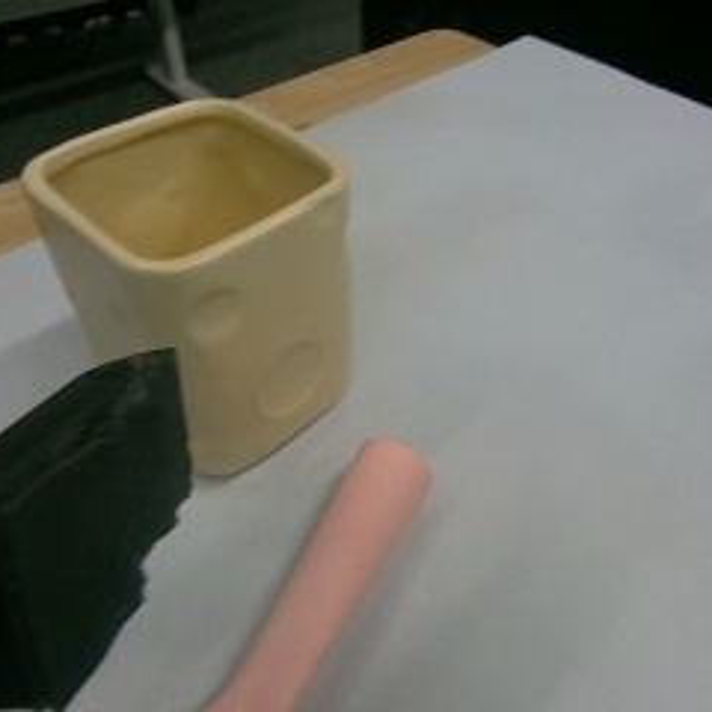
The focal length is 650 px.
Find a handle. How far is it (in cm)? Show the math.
Location: (333, 574)
Edge pixels: (295, 571), (353, 607)
Size in the image = sqrt((353 - 295)**2 + (607 - 571)**2) = 68 px
Actual size ~ 2.2 cm
Distance from the camera = focal length * actual size / size in the image = 650 * 2.2 / 68 = 21.0 cm
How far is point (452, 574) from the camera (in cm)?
23.4
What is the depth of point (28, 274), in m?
0.32
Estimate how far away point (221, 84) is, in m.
1.72
